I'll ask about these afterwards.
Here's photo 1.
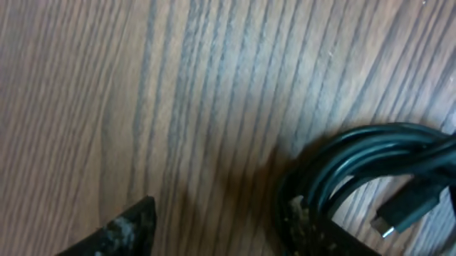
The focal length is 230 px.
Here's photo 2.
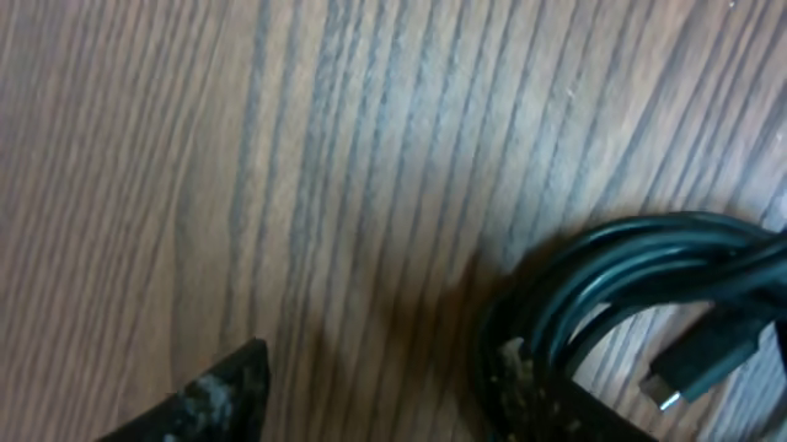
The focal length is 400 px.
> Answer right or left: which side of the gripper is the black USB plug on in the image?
Right
